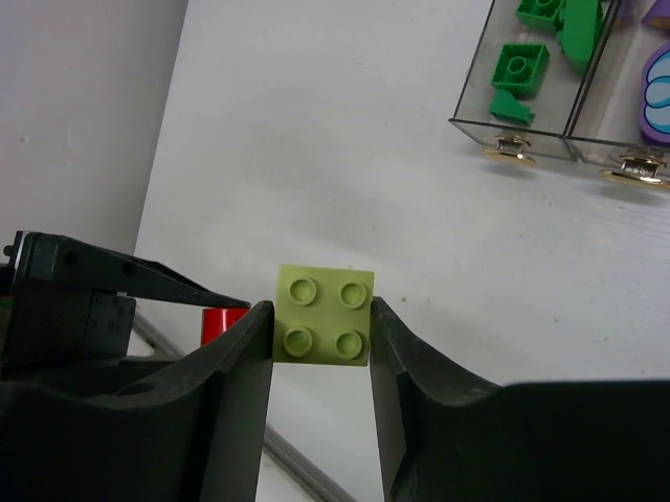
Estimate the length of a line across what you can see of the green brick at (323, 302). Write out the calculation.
Real size ≈ 3.2 cm
Opposite edges: (320, 363), (326, 268)
Apparent size = sqrt((326 - 320)^2 + (363 - 268)^2) = 95 px
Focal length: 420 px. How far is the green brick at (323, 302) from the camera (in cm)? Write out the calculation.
Depth = focal length * real size / apparent size = 420 * 3.2 / 95 = 14.1 cm
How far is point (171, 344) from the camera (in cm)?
63.6
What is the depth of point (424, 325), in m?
0.373
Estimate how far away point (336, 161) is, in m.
0.448
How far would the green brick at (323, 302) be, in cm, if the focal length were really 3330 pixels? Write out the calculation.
Depth = focal length * real size / apparent size = 3330 * 3.2 / 95 = 112.2 cm
